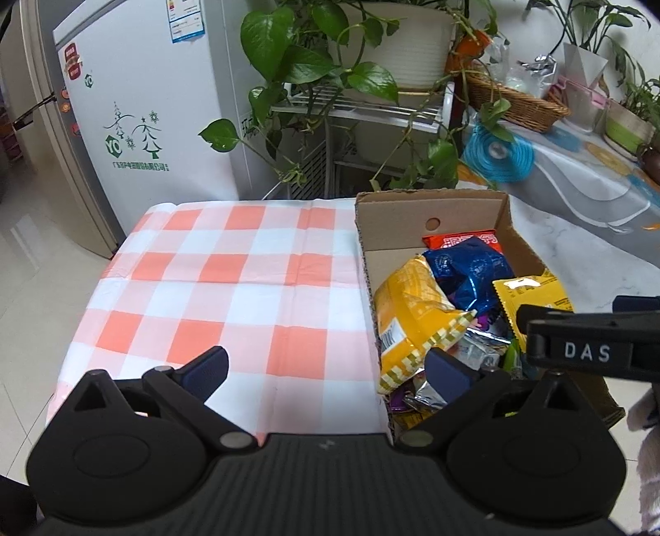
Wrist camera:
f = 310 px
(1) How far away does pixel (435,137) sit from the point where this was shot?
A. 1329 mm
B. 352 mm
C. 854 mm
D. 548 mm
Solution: B.
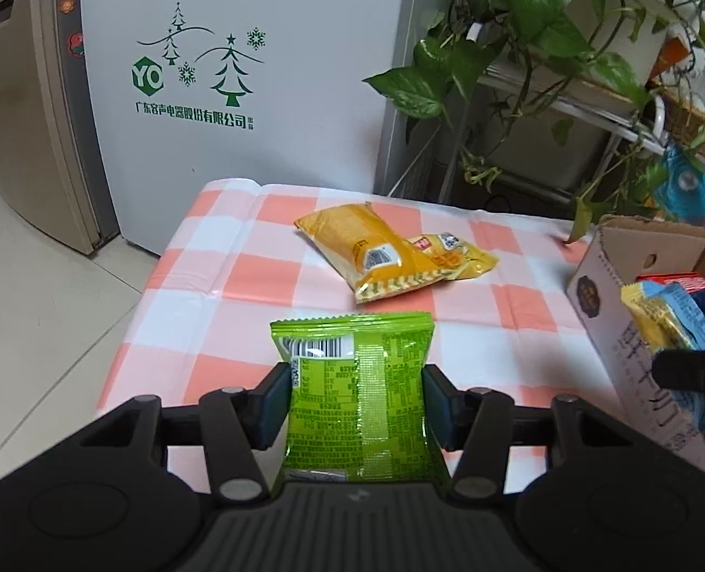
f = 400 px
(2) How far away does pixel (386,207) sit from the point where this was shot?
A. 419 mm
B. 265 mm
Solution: A.
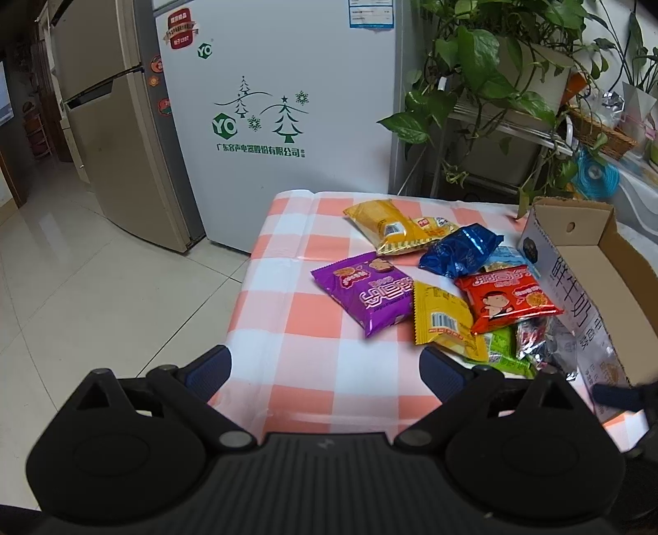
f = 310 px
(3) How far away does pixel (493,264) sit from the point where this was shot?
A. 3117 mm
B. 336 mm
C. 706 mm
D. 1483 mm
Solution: B.
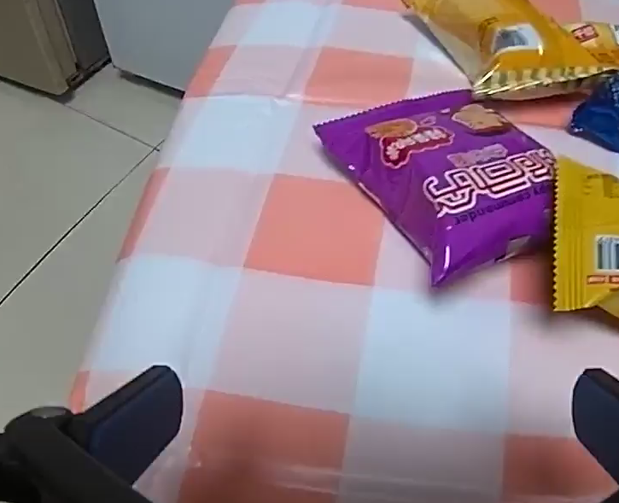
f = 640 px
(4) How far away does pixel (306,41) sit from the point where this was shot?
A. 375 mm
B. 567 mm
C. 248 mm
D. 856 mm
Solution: A.
